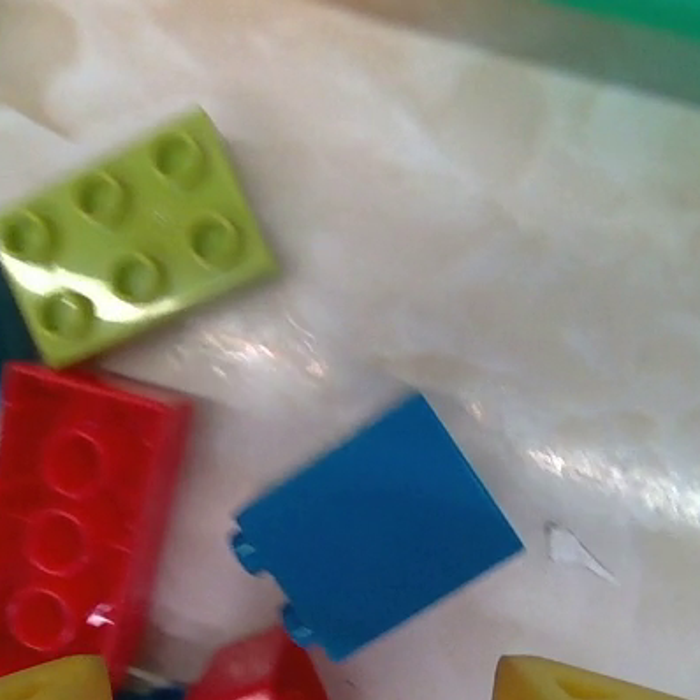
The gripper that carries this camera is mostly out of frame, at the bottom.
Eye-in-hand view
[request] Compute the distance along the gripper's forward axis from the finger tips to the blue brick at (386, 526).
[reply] 2.8 cm.
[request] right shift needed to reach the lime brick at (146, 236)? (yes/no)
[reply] No.
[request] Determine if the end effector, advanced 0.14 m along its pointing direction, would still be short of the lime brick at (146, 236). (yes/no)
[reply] No.
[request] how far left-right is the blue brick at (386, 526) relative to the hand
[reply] 1.4 cm right.
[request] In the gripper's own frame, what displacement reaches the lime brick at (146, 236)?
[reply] 2.8 cm left / 4.9 cm up / 6.2 cm forward.
